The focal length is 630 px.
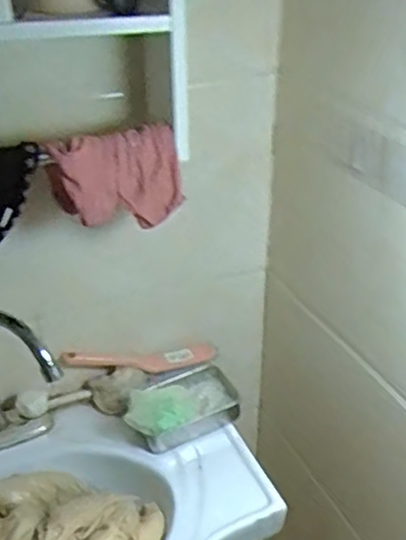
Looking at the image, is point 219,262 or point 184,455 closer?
point 184,455

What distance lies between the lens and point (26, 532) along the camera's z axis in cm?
67.4

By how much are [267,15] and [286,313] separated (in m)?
0.446

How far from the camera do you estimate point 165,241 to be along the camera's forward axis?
3.075ft

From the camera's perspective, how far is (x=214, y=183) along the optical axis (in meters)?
0.909

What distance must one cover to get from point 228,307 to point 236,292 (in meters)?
0.030

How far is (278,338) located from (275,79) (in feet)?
1.377

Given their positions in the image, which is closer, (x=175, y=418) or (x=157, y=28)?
(x=157, y=28)

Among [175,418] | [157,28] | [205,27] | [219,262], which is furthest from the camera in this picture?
[219,262]

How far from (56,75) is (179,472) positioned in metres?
0.515

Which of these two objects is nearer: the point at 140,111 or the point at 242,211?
the point at 140,111

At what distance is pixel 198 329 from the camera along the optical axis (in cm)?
104.3

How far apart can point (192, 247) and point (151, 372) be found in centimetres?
20.1

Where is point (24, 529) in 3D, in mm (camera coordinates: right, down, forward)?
(-194, 282, 675)

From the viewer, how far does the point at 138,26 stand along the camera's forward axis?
26.12 inches

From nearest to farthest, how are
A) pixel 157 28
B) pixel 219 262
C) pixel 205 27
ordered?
pixel 157 28
pixel 205 27
pixel 219 262

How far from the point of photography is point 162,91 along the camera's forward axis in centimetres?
74.6

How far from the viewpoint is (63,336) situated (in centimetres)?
93.5

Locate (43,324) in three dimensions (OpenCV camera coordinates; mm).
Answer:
(-225, 78, 902)

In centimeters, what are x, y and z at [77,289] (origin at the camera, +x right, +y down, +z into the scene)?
(-17.6, 2.9, 89.8)

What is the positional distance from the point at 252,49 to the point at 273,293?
1.235 ft

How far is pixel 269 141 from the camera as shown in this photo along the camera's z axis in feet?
2.939

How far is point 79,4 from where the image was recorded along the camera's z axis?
2.213ft
